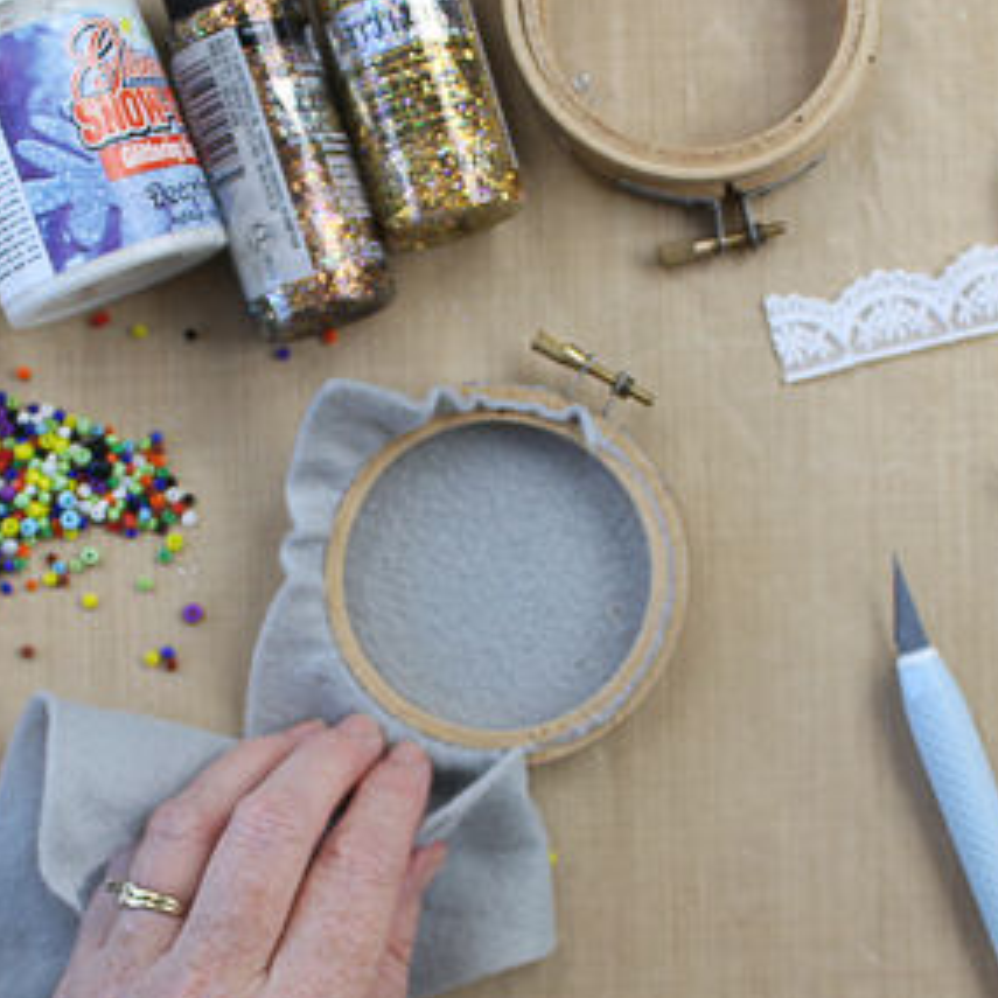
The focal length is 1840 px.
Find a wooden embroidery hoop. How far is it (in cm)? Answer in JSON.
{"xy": [653, 611], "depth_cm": 40.9}
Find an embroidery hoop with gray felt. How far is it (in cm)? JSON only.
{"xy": [506, 576], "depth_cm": 41.8}
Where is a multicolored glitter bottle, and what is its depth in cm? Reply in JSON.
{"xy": [400, 40], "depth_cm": 39.6}
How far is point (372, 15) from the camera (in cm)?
39.6
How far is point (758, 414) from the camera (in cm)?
43.4
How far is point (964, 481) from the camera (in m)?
0.433
